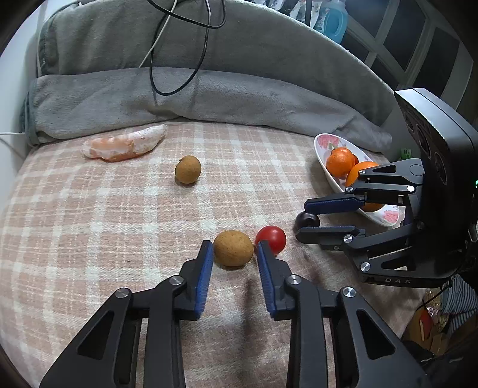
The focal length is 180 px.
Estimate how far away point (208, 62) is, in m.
0.221
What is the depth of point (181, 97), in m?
0.208
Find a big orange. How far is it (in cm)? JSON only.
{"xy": [341, 161], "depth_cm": 20.2}
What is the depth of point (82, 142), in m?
0.169
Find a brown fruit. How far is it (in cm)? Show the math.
Position in the image: (188, 169)
Edge pixels: (180, 182), (195, 157)
Size in the image = sqrt((195 - 180)^2 + (182 - 157)^2) = 29 px
Actual size ≈ 2.7 cm
Distance from the camera = focal length * actual size / size in the image = 180 * 2.7 / 29 = 16.8 cm
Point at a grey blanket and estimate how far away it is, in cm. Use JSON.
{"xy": [281, 104], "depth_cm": 25.9}
